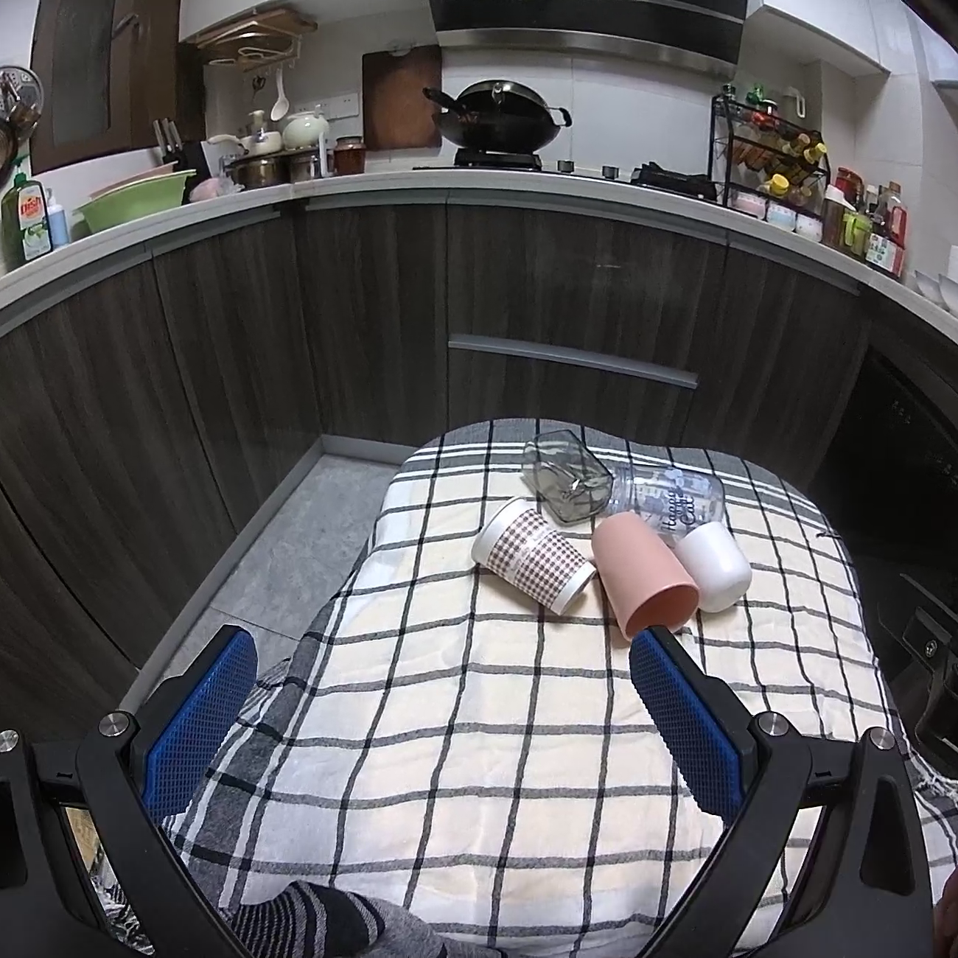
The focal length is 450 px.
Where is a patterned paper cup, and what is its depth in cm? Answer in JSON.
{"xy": [519, 547], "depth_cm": 36.5}
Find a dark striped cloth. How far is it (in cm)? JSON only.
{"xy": [454, 753], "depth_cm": 28.5}
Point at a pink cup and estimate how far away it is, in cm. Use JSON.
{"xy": [646, 584], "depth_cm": 32.0}
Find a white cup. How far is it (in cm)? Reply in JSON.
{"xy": [712, 557], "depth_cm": 35.0}
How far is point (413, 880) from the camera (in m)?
0.211
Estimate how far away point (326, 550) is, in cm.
109.3
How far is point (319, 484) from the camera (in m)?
1.277
